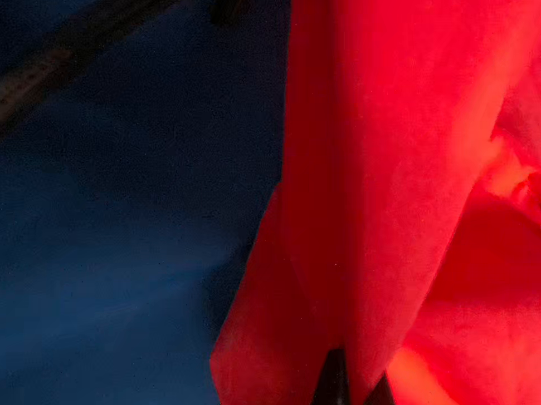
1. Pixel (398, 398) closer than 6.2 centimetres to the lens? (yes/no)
No.
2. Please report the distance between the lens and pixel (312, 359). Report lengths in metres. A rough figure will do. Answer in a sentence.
The range from the camera to pixel (312, 359) is 0.12 metres.
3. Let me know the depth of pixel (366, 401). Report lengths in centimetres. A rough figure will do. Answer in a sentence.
From the lens, pixel (366, 401) is about 8 centimetres away.
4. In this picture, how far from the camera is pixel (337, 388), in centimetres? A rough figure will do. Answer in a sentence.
Measured from the camera, pixel (337, 388) is 8 centimetres away.
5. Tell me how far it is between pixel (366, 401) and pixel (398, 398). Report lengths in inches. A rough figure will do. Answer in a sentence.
The Euclidean distance from pixel (366, 401) to pixel (398, 398) measures 2 inches.
